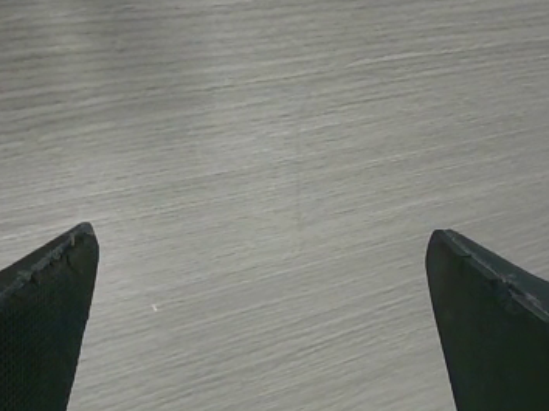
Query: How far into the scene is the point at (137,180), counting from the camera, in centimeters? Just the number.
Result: 27.1
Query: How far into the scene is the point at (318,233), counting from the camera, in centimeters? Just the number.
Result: 32.1
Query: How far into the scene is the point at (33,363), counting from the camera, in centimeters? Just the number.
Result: 11.0
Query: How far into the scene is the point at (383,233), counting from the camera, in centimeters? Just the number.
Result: 33.9
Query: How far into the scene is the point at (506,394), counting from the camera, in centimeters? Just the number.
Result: 10.3
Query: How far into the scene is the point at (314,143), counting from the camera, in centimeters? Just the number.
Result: 30.3
